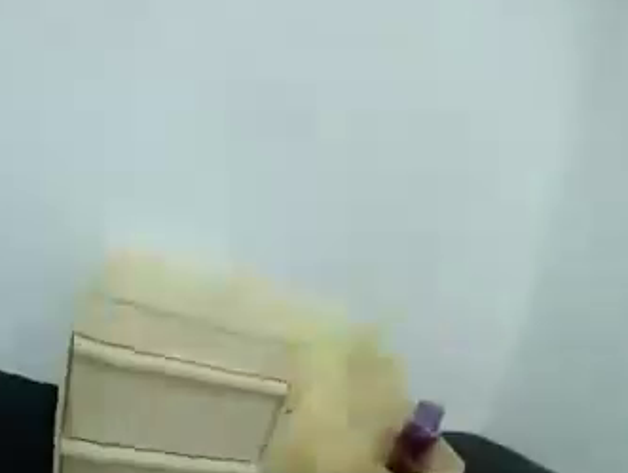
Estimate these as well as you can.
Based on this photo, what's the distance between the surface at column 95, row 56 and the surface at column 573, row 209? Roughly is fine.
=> The distance is about 0.80m.
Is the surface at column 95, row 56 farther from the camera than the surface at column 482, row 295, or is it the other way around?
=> The surface at column 482, row 295, I'd say.
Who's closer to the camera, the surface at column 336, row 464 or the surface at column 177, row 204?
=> The surface at column 336, row 464, by the look of it.
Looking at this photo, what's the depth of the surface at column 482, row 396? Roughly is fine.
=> It's roughly 0.67m from the lens.
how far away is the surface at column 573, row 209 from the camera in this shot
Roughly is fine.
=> Somewhere near 0.67m.
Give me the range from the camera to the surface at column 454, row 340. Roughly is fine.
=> The surface at column 454, row 340 sits about 0.60m away.
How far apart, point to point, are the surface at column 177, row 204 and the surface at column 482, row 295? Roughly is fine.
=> roughly 0.50m
